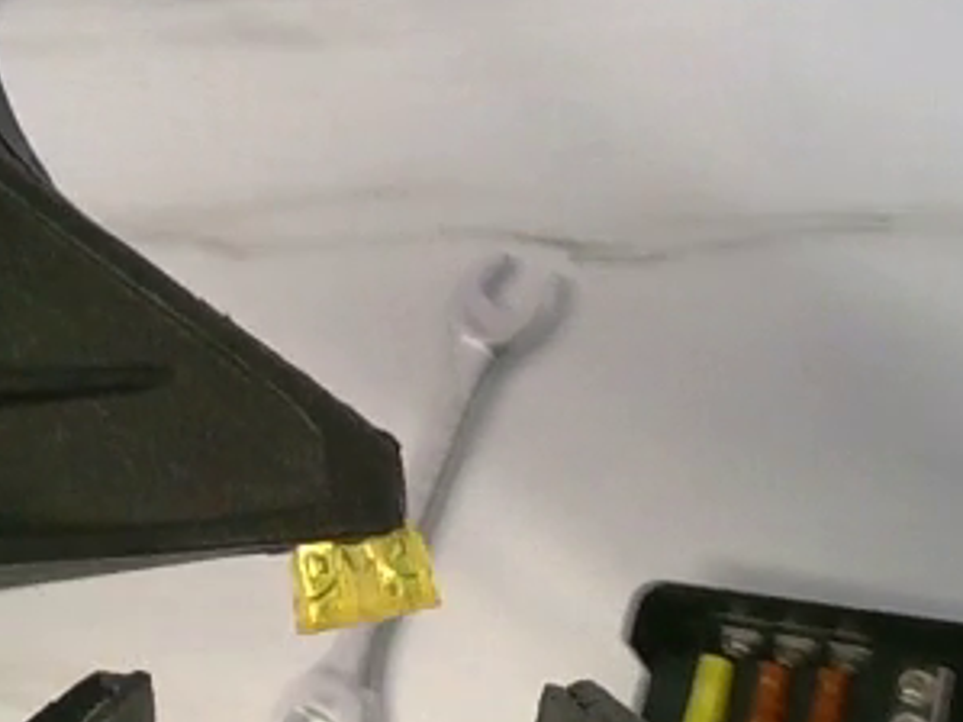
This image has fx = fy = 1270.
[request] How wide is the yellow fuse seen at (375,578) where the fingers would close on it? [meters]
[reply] It measures about 0.010 meters.
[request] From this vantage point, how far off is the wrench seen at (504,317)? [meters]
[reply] Somewhere near 0.388 meters.
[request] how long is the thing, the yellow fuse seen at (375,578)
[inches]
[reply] Approximately 0.7 inches.
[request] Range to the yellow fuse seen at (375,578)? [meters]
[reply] 0.164 meters or so.
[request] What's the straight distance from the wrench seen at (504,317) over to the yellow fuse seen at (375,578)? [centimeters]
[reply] It's about 24.0 centimeters.
